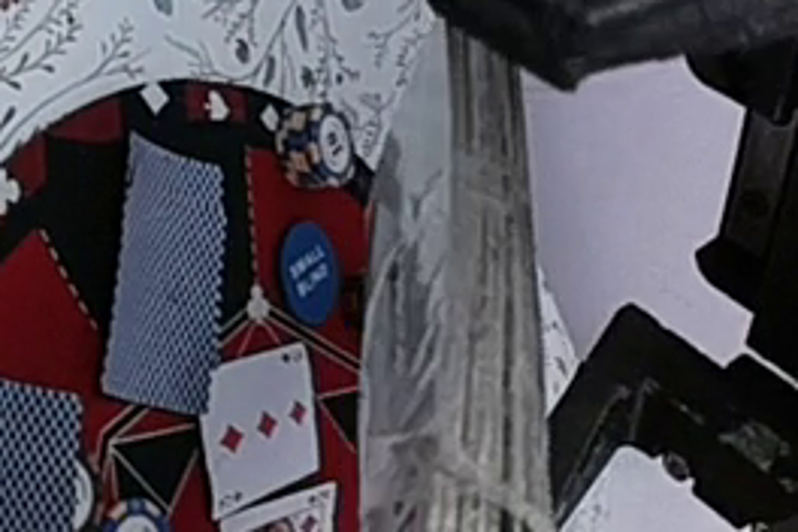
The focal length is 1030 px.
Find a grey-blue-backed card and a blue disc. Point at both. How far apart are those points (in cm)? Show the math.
Grey-blue-backed card: pixel (161, 355), depth ~ 37.5 cm
Blue disc: pixel (309, 264), depth ~ 47.6 cm
Difference in the image plane ~ 5.3 cm
Depth difference = 47.6 - 37.5 = 10.1 cm
Total distance = sqrt(difference in the image plane**2 + depth difference**2) = sqrt(5.3**2 + 10.1**2) = 11.4 cm
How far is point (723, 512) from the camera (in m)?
0.158
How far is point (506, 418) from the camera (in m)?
0.080
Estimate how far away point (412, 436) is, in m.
0.084
